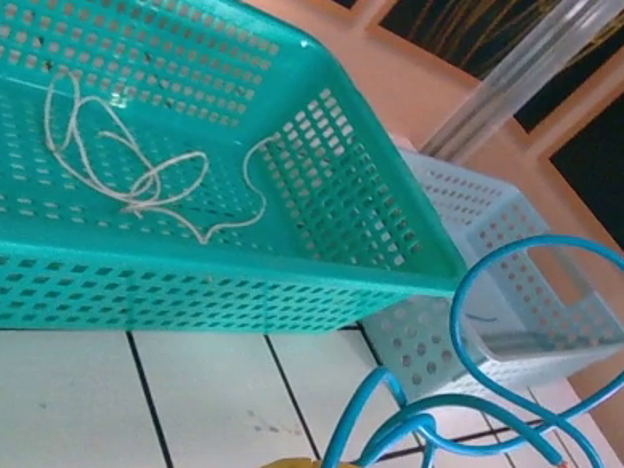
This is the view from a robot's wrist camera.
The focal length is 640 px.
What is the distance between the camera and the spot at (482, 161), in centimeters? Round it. Somewhere near 85 cm.
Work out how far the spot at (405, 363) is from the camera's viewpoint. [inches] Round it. About 18 in.
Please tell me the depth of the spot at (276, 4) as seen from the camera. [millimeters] Its depth is about 592 mm.
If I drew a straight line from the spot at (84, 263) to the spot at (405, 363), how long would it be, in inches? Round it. Looks like 11 in.
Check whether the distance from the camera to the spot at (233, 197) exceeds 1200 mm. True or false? False.
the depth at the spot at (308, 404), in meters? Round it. It's roughly 0.40 m from the lens.
